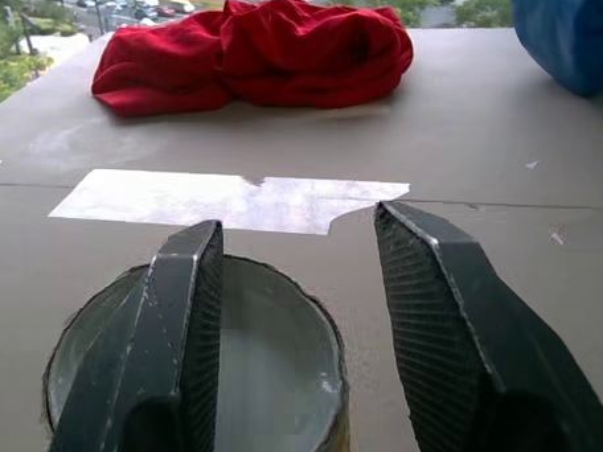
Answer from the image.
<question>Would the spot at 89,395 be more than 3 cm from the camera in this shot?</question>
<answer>yes</answer>
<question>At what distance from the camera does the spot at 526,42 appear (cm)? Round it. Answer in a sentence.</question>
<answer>It's 47 cm away.</answer>
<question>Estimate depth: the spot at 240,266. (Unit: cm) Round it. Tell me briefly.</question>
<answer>12 cm from the camera.</answer>
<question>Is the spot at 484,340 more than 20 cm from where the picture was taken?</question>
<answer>no</answer>
